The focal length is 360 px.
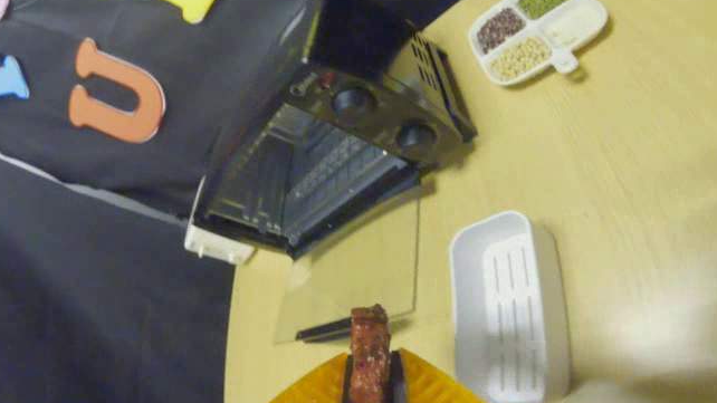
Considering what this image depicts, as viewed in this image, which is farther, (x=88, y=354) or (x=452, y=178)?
(x=88, y=354)

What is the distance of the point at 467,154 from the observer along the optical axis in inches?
14.29

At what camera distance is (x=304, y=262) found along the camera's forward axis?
551 mm

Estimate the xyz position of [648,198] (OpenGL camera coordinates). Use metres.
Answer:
(0.196, 0.005, -0.185)

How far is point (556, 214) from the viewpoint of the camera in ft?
0.815

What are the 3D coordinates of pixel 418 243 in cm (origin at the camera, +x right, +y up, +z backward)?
(6.2, -5.1, -37.0)

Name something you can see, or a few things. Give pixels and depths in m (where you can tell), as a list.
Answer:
- black toaster oven (343, 130)
- white divided dish (537, 28): 0.305 m
- white ribbed tray (507, 307): 0.234 m
- pale wooden tabletop (710, 173)

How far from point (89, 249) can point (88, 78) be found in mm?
536

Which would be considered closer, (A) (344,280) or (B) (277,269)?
(A) (344,280)

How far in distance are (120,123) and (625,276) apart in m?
1.017

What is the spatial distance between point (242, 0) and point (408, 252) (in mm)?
595

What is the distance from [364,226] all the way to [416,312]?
16.2 centimetres

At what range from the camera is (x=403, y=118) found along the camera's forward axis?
30.5cm

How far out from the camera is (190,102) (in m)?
0.730

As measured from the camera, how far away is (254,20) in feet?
1.927

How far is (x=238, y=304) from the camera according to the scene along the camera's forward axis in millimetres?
802

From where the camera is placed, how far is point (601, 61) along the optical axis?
0.250 m

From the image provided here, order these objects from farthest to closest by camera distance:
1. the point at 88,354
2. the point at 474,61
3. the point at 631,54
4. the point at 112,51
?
the point at 88,354
the point at 112,51
the point at 474,61
the point at 631,54
